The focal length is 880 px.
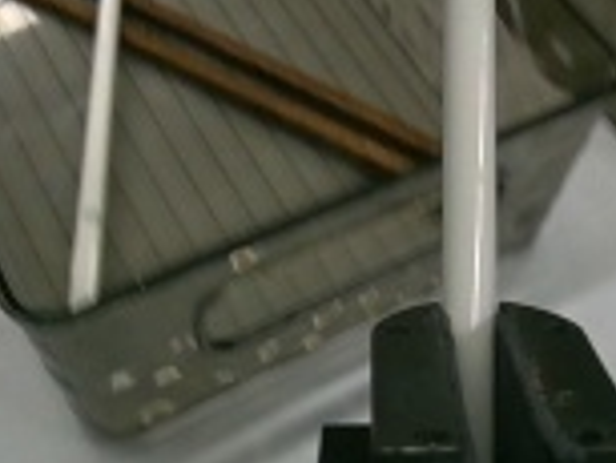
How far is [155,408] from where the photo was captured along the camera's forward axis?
225 millimetres

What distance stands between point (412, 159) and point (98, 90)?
9.9 cm

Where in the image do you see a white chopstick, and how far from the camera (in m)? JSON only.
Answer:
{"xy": [469, 94], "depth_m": 0.094}

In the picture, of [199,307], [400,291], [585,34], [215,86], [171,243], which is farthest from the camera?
[215,86]

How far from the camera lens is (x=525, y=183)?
229 mm

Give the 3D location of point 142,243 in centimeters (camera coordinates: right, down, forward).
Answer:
(-4.9, 0.4, 27.0)

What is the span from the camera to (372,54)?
310 millimetres

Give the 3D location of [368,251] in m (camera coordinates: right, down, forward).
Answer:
(0.016, 0.005, 0.223)

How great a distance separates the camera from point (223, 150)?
0.288m

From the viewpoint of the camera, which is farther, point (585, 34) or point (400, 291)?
point (400, 291)

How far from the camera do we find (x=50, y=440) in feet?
0.783

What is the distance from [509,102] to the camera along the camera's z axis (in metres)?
0.260

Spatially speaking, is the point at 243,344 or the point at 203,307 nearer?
the point at 203,307

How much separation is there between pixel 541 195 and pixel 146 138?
12.7 centimetres

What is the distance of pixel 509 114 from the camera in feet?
0.861

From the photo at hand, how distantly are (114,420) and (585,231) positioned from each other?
15.7 cm

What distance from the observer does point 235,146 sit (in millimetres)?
289

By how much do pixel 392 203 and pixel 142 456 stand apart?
0.328 feet
